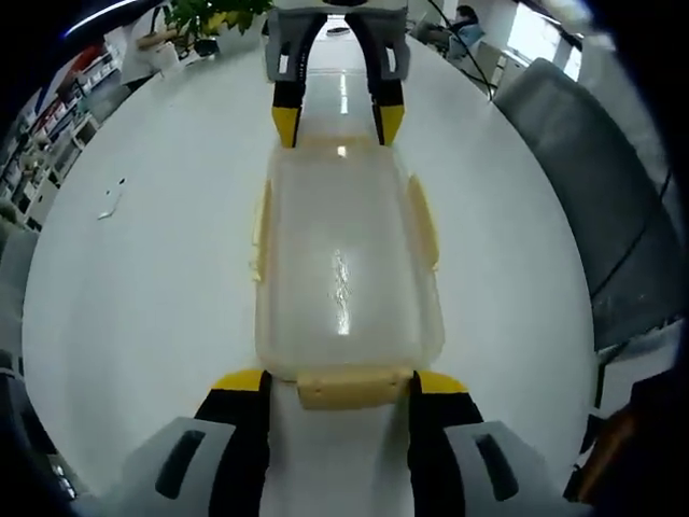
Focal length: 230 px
What's the camera depth reading for point (293, 418), in mm? Roughly is fine. Answer in JSON.
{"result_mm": 114}
What's the camera depth reading for point (337, 362), in mm? Roughly is fine. Answer in JSON.
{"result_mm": 118}
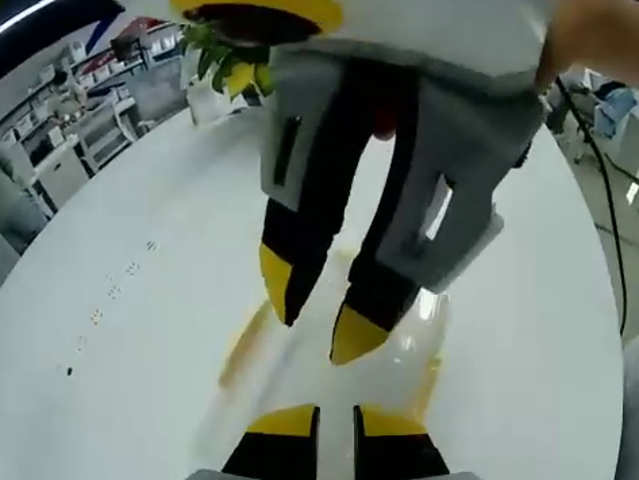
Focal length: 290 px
What's the camera depth reading for point (455, 212), in mm? Roughly is fine. Answer in JSON.
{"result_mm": 68}
What's the camera depth reading for point (153, 310), in mm? Roughly is fine. Answer in JSON.
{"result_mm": 278}
